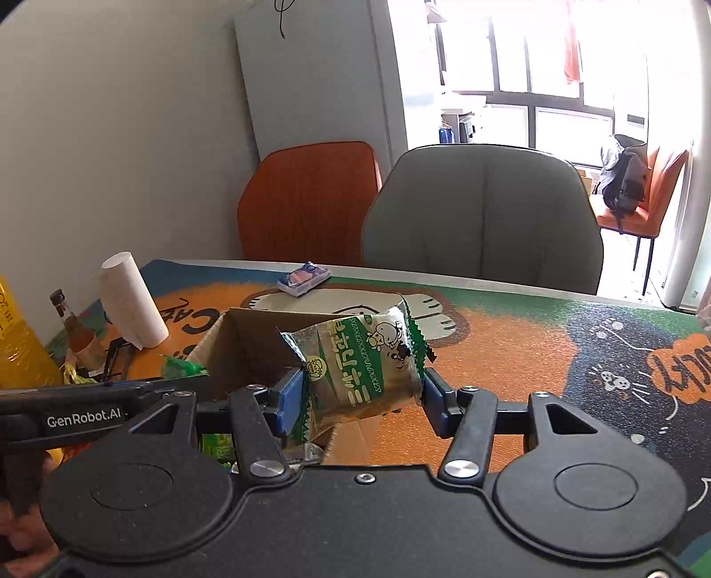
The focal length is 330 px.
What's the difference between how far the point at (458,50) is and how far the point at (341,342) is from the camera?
2.160m.
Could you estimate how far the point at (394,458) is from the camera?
0.265m.
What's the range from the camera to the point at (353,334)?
0.142m.
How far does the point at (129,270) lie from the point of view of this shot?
0.374m.
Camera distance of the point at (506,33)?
2.024m.
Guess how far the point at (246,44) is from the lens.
0.791m.
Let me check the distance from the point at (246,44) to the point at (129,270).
0.879m.
